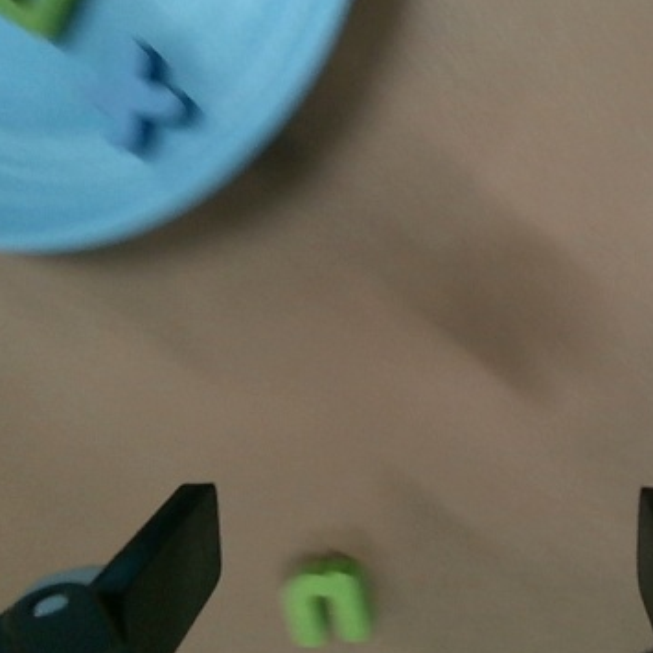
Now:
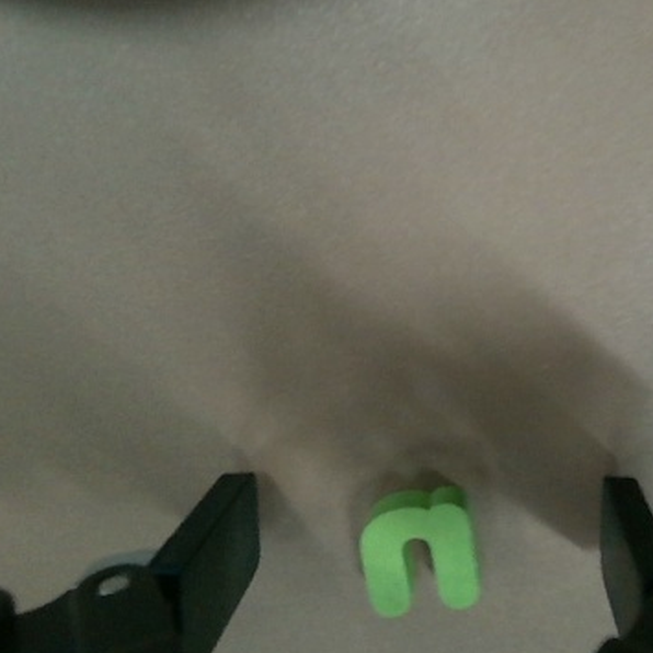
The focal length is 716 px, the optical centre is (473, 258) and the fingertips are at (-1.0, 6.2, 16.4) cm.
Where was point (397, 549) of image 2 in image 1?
[303, 602]
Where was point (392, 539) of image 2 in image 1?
[300, 595]
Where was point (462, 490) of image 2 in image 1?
[356, 562]
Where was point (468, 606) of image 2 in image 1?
[363, 640]
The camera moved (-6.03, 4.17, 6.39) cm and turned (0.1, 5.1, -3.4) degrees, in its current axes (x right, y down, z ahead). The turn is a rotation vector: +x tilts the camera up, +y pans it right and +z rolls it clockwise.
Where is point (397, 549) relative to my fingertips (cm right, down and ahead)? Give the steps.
In image 1: (303, 602)
Lens distortion: small
With the camera's turn undone = (303, 602) rotated by (-0.1, -5.1, 3.4) degrees = (213, 600)
Shift in x = 213 - 397 = -184 px
Pixels from centre = 213 - 473 = -260 px
Depth = (focal length · move right - pixels from centre · move ahead) / shift = (716 · (-6.03) - (-260) · 6.39) / (-184) = (-4317.48 - (-1661.4)) / (-184) = -2656.08 / (-184) = 14.4 cm
Right of the camera = (x - centre x) · depth / focal length = (397 - 473) · 14.4 / 716 = -1.5 cm
Down from the camera = (y - centre y) · depth / focal length = (549 - 258) · 14.4 / 716 = 5.9 cm
From the fingertips = (right, down, depth) - fingertips = (-1.5, 5.9, 14.4) - (-1.0, 6.2, 16.4) = (-0.5, -0.3, -2.0) cm
Would closing now pinch that exact spot? yes
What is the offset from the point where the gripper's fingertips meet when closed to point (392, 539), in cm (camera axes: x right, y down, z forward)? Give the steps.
In image 1: (300, 595)
Lens distortion: small
With the camera's turn undone = (300, 595) rotated by (-0.1, -5.1, 3.4) degrees = (210, 593)
Shift in x = 210 - 392 = -182 px
Pixels from centre = 210 - 473 = -263 px
Depth = (focal length · move right - pixels from centre · move ahead) / shift = (716 · (-6.03) - (-263) · 6.39) / (-182) = (-4317.48 - (-1680.57)) / (-182) = -2636.91 / (-182) = 14.5 cm
Right of the camera = (x - centre x) · depth / focal length = (392 - 473) · 14.5 / 716 = -1.6 cm
Down from the camera = (y - centre y) · depth / focal length = (539 - 258) · 14.5 / 716 = 5.7 cm
From the fingertips = (right, down, depth) - fingertips = (-1.6, 5.7, 14.5) - (-1.0, 6.2, 16.4) = (-0.6, -0.5, -1.9) cm
Would closing now pinch that exact spot? yes
